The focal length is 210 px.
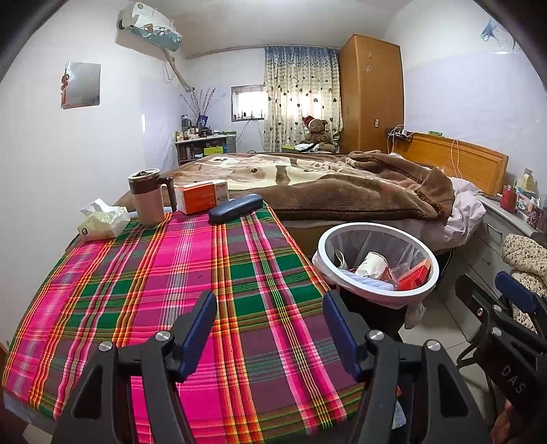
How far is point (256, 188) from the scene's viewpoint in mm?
890

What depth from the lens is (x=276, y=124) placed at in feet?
8.139

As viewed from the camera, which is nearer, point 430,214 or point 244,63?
point 430,214

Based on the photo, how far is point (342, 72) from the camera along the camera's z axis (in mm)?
1939

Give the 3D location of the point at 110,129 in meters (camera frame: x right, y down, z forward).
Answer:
(-1.306, -0.894, 1.157)

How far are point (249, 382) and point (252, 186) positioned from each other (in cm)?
87.5

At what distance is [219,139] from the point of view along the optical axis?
2.425 meters

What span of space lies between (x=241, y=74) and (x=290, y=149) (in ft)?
4.334

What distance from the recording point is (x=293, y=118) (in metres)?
2.432

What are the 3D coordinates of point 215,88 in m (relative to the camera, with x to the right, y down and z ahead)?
(-0.770, -2.078, 2.284)

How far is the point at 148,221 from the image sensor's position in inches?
18.41

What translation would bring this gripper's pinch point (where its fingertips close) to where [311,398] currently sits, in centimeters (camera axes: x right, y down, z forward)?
(3.7, 10.9, 1.7)

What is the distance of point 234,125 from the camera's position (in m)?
2.560

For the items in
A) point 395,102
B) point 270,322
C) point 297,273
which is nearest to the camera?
point 270,322

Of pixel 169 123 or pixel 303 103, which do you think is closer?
pixel 169 123

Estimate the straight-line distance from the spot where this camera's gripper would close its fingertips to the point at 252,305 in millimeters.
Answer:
137

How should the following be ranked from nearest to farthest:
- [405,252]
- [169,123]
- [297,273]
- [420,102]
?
[297,273]
[405,252]
[420,102]
[169,123]

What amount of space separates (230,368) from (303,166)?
4.515 ft

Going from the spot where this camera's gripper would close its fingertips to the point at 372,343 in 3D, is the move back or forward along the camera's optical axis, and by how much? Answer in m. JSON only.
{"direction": "back", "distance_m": 0.061}

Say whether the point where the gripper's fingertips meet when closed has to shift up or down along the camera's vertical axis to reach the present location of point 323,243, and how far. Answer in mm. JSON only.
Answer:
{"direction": "up", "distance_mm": 28}

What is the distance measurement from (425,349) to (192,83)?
3328 mm

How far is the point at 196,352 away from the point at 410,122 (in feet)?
7.870

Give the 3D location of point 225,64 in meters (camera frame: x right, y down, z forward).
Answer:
(-0.629, -2.410, 2.103)

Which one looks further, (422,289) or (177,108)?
(177,108)

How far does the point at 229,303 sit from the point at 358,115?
2.234m

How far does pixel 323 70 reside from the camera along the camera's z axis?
203.0 cm
